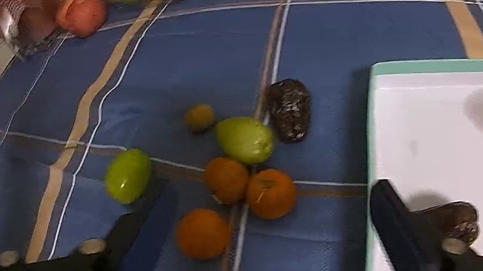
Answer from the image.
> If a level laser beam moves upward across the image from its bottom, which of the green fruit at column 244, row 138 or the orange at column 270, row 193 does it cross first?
The orange
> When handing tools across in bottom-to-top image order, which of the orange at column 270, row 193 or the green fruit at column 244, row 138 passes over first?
The orange
